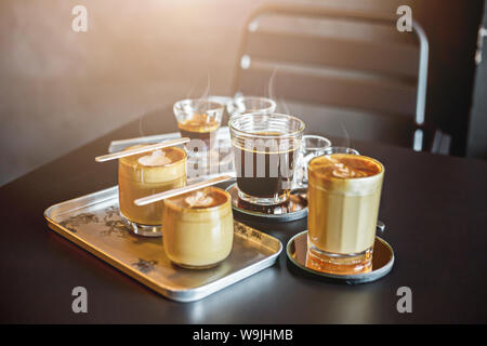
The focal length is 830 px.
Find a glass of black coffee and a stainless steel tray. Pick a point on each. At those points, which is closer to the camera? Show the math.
Glass of black coffee: pixel (265, 156), depth: about 93.7 cm
Stainless steel tray: pixel (150, 253), depth: about 84.1 cm
Compare the depths: 84.1 < 93.7
Closer to the camera: stainless steel tray
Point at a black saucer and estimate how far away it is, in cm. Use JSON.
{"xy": [350, 279], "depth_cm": 80.2}
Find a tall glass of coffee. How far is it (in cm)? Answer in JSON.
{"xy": [343, 211], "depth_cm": 81.2}
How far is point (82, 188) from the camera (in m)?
1.015
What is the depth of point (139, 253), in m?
0.841
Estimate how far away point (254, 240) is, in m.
0.870
